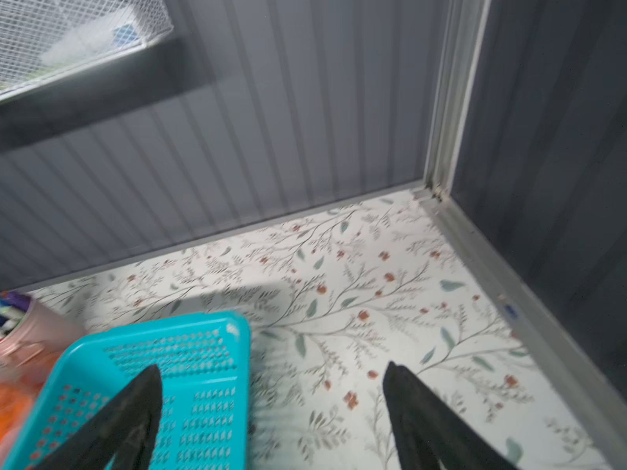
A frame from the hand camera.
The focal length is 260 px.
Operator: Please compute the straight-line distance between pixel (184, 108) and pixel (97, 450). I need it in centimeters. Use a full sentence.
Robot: The actual distance between pixel (184, 108) and pixel (97, 450) is close to 46.7 cm.
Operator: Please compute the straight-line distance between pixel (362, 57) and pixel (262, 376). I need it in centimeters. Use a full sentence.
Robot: The actual distance between pixel (362, 57) and pixel (262, 376) is close to 47.3 cm.
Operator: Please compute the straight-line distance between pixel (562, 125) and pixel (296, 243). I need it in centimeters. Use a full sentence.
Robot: The actual distance between pixel (562, 125) and pixel (296, 243) is close to 37.1 cm.
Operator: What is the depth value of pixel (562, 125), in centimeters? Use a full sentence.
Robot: Along the camera's viewing axis, pixel (562, 125) is 31.1 cm out.
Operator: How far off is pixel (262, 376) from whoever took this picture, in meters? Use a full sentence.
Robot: Relative to the camera, pixel (262, 376) sits at a depth of 0.352 m.
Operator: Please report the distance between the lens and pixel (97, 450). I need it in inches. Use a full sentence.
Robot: The estimated depth of pixel (97, 450) from the camera is 2.2 in.
